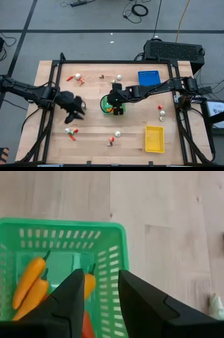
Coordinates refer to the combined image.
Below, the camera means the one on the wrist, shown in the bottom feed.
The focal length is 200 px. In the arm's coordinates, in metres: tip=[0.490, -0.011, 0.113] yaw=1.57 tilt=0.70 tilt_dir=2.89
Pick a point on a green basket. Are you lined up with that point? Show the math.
Green basket: at (59, 265)
Spot straight below the gripper: (70, 293)
Gap right in the image ≈ -0.013 m
Gap up in the image ≈ 0.029 m
Image right, in the arm's axes = (cos(yaw), sin(yaw)) = (cos(1.57), sin(1.57)) = (0.001, 1.000)
Image up, in the arm's axes = (-sin(yaw), cos(yaw)) = (-1.000, 0.001)
Move = gap right × image right + gap up × image up = -0.013 × (0.001, 1.000) + 0.029 × (-1.000, 0.001) = (-0.029, -0.013) m
Target = tip + move = (0.490, -0.011) + (-0.029, -0.013) = (0.461, -0.024) m
Length of the move = √((-0.029)² + (-0.013)²) = 0.032 m
Lined up (within 0.02 m)? 0.032 ≥ 0.02, so no
